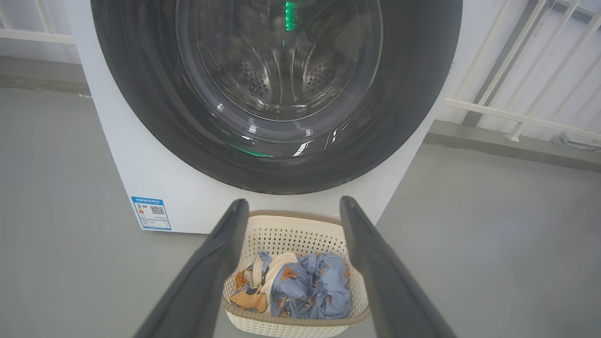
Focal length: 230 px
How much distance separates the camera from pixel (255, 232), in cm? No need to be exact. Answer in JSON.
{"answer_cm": 54}
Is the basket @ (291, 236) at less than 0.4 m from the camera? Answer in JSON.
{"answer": false}
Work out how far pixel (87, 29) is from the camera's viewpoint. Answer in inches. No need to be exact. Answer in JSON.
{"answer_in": 12}
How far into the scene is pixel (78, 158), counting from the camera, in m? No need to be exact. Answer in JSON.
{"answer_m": 0.73}
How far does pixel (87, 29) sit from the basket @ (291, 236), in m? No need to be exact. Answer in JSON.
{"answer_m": 0.52}
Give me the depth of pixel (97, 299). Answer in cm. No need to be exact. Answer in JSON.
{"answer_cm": 44}
